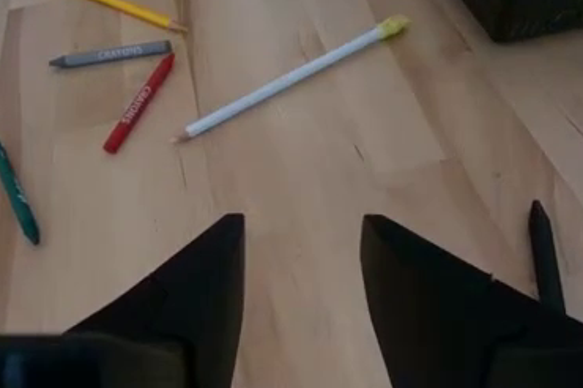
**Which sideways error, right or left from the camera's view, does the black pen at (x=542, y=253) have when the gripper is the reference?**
Right

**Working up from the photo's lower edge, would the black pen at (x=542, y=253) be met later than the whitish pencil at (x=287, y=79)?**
No

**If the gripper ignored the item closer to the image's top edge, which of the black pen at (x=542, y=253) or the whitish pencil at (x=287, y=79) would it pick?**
The black pen

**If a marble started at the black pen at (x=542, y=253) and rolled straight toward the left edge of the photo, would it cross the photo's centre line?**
Yes

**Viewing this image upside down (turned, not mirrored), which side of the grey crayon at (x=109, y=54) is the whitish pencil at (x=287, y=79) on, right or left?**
Left

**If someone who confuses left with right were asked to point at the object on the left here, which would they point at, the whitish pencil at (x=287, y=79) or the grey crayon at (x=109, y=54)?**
The whitish pencil

